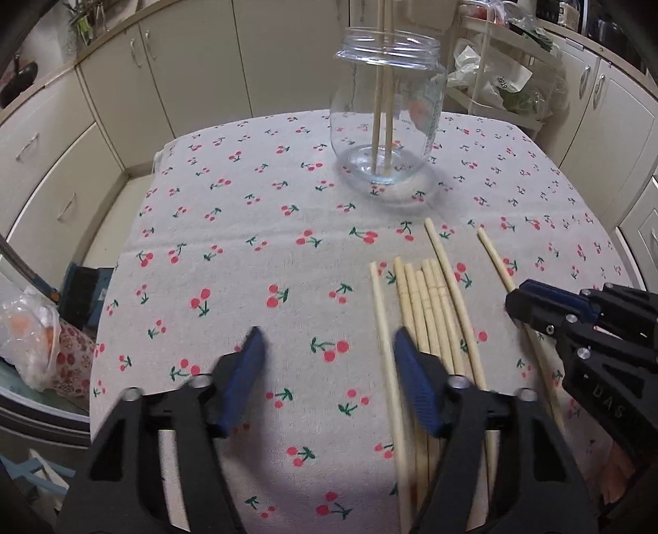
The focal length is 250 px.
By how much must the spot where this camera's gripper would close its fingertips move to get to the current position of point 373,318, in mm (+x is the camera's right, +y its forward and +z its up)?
(25, 0, 8)

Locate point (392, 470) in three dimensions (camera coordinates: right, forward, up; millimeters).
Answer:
(30, 86, -94)

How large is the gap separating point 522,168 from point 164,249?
36.3 centimetres

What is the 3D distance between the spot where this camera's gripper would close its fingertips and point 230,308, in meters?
0.056

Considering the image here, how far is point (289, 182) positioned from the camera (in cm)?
19.3

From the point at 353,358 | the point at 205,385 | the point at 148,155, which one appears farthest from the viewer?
the point at 148,155

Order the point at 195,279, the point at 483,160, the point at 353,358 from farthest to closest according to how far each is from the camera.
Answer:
the point at 483,160 → the point at 195,279 → the point at 353,358

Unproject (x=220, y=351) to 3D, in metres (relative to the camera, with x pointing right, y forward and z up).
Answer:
(-0.057, 0.120, -0.045)

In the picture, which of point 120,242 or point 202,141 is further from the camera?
point 120,242

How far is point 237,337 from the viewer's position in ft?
0.410

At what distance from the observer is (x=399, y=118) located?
0.455ft

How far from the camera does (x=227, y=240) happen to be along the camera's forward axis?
16.1 cm

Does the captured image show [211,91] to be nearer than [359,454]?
No

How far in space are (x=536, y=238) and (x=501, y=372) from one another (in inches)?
4.90

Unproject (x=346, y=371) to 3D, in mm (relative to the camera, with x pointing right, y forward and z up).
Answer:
(10, 116, -50)

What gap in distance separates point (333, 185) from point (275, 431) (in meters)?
0.170

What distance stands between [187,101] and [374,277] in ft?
3.422

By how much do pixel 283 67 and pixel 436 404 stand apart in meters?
0.969

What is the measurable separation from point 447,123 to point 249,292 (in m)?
0.300

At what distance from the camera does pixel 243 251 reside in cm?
15.6

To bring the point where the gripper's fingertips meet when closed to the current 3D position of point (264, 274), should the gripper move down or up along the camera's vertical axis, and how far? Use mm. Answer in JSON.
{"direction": "up", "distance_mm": 31}

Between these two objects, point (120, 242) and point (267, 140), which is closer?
point (267, 140)

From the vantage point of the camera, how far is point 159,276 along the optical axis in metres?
0.145

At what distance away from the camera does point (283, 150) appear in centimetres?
22.1

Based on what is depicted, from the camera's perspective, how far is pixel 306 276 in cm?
14.6

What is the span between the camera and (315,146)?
0.223 m

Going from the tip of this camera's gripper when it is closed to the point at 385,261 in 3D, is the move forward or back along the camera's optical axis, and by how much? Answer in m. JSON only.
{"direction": "forward", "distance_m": 0.020}
